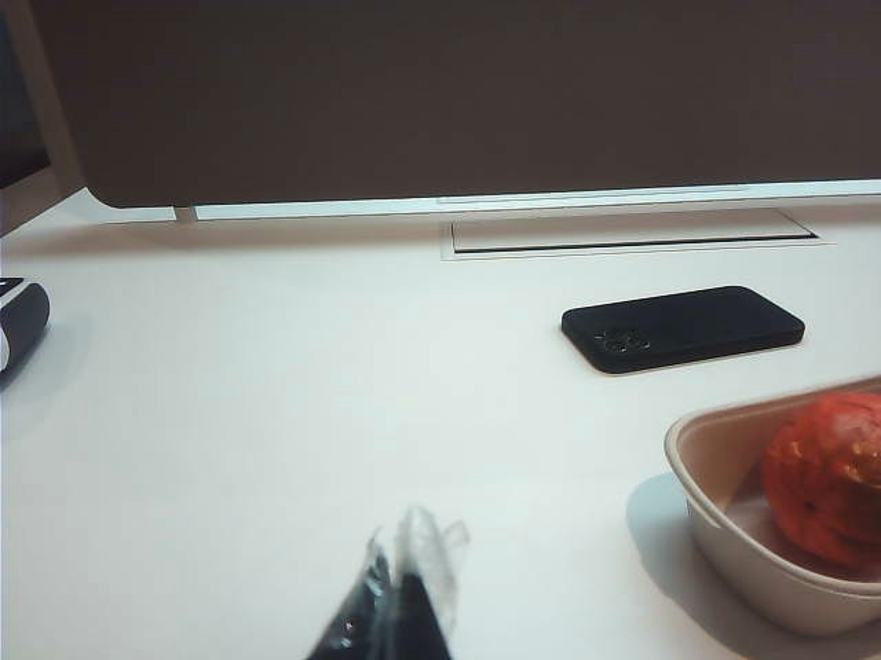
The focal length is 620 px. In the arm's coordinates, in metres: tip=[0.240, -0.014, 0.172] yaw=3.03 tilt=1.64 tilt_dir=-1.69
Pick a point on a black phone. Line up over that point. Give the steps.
Black phone: at (682, 327)
Going straight down, the gripper lands: below the picture
Offset right in the picture ≈ 0.169 m
Offset up in the picture ≈ 0.351 m
Picture right, in the arm's axes = (cos(yaw), sin(yaw)) = (cos(3.03), sin(3.03)) = (-0.994, 0.111)
Picture up, in the arm's axes = (-sin(yaw), cos(yaw)) = (-0.111, -0.994)
Move = offset right × picture right + offset up × picture up = 0.169 × (-0.994, 0.111) + 0.351 × (-0.111, -0.994) = (-0.207, -0.330) m
New position = tip + move = (0.240, -0.014) + (-0.207, -0.330) = (0.033, -0.344) m
Distance to move = √((-0.207)² + (-0.330)²) = 0.390 m
Already lined up (within 0.02 m)? 0.390 ≥ 0.02, so no
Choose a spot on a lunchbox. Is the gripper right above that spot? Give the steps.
Lunchbox: at (750, 567)
Going straight down, the gripper lands: below the picture
Offset right in the picture ≈ 0.117 m
Offset up in the picture ≈ 0.112 m
Picture right, in the arm's axes = (cos(yaw), sin(yaw)) = (cos(3.03), sin(3.03)) = (-0.994, 0.111)
Picture up, in the arm's axes = (-sin(yaw), cos(yaw)) = (-0.111, -0.994)
Move = offset right × picture right + offset up × picture up = 0.117 × (-0.994, 0.111) + 0.112 × (-0.111, -0.994) = (-0.129, -0.098) m
New position = tip + move = (0.240, -0.014) + (-0.129, -0.098) = (0.111, -0.112) m
Distance to move = √((-0.129)² + (-0.098)²) = 0.162 m
Lined up (within 0.02 m)? 0.162 ≥ 0.02, so no
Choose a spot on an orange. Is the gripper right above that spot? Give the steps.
Orange: at (829, 475)
Going straight down, the gripper lands: below the picture
Offset right in the picture ≈ 0.156 m
Offset up in the picture ≈ 0.139 m
Picture right, in the arm's axes = (cos(yaw), sin(yaw)) = (cos(3.03), sin(3.03)) = (-0.994, 0.111)
Picture up, in the arm's axes = (-sin(yaw), cos(yaw)) = (-0.111, -0.994)
Move = offset right × picture right + offset up × picture up = 0.156 × (-0.994, 0.111) + 0.139 × (-0.111, -0.994) = (-0.170, -0.121) m
New position = tip + move = (0.240, -0.014) + (-0.170, -0.121) = (0.070, -0.135) m
Distance to move = √((-0.170)² + (-0.121)²) = 0.209 m
Lined up (within 0.02 m)? 0.209 ≥ 0.02, so no
